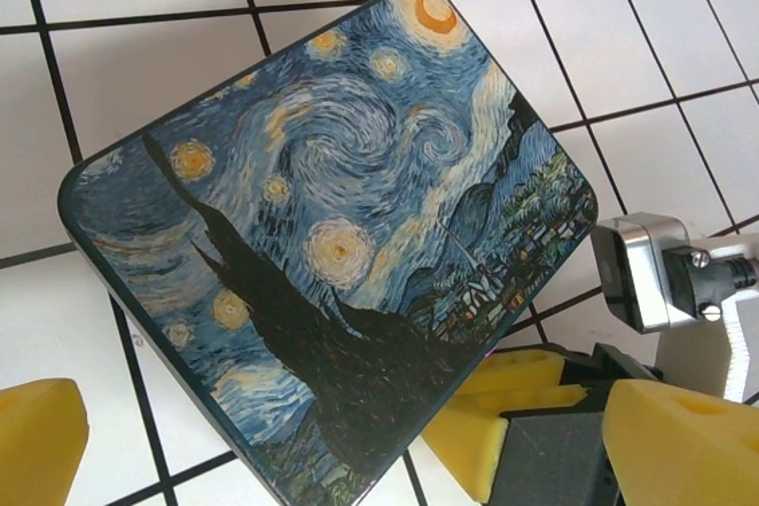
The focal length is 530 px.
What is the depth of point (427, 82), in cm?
20.5
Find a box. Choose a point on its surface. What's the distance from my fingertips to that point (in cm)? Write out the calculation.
Where the fingertips would meet: pixel (345, 404), depth ≈ 9.4 cm
Box: pixel (328, 236), depth ≈ 17.3 cm
Forward = object depth − fingertip depth = 17.3 − 9.4 = 7.9 cm
Right of the fingertips ≈ -0.4 cm
Down from the fingertips ≈ -2.6 cm
Total distance = √(forward² + right² + down²) = √(7.9² + (-0.4)² + (-2.6)²) = 8.3 cm
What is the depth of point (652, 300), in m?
0.181
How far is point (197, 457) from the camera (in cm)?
20.9
